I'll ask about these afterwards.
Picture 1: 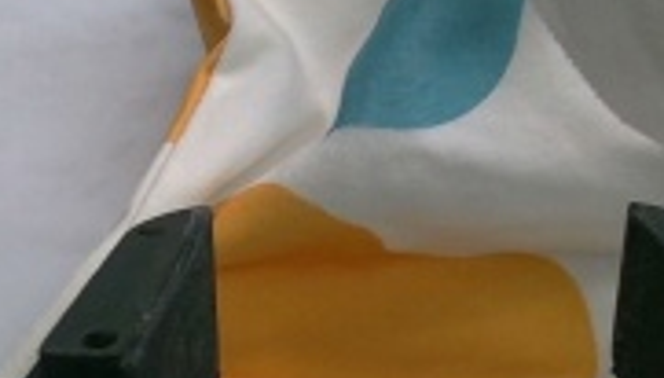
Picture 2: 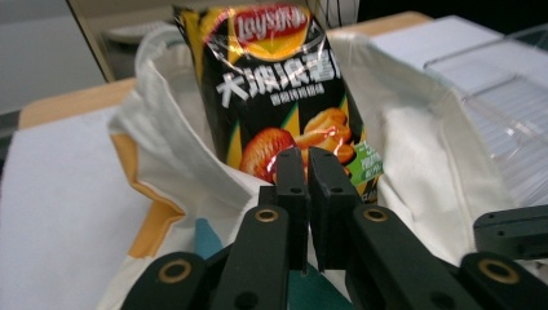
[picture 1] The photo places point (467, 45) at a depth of 175 millimetres.
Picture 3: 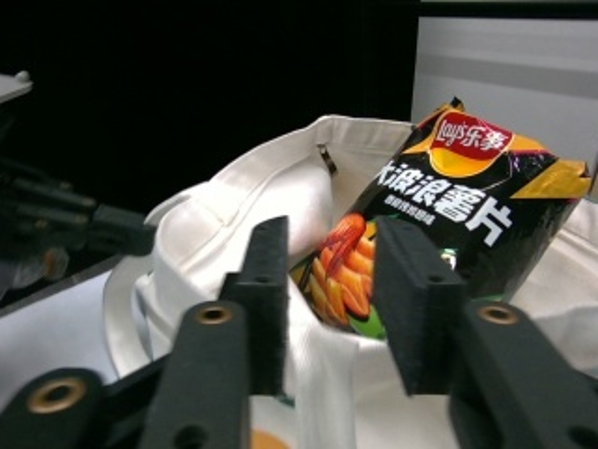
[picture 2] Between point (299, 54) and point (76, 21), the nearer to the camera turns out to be point (299, 54).
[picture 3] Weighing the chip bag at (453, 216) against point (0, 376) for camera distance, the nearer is the chip bag at (453, 216).
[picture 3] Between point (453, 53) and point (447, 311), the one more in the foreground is point (447, 311).
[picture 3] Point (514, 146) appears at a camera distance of 234 millimetres.
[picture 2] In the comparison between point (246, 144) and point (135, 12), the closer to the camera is point (246, 144).
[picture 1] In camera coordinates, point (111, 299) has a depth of 80 millimetres.
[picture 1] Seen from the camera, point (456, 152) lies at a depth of 166 millimetres.
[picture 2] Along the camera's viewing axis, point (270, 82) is 206 millimetres out.
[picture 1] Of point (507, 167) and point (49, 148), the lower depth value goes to point (507, 167).
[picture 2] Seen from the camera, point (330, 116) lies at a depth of 208 millimetres.
